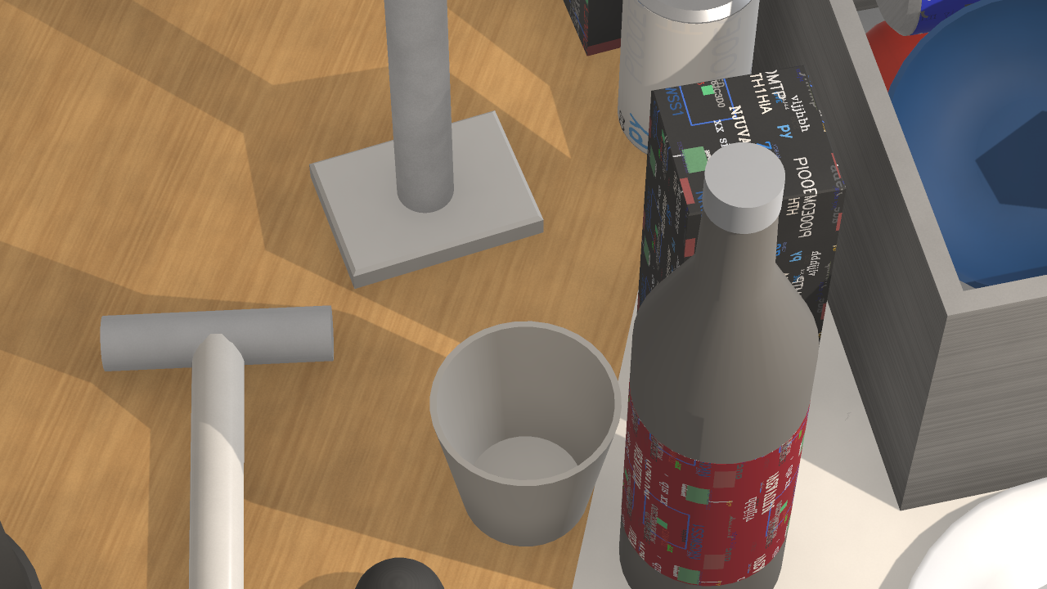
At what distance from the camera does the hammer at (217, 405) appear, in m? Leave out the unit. 1.28
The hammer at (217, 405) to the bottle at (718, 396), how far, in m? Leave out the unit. 0.30
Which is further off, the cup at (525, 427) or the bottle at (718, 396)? cup
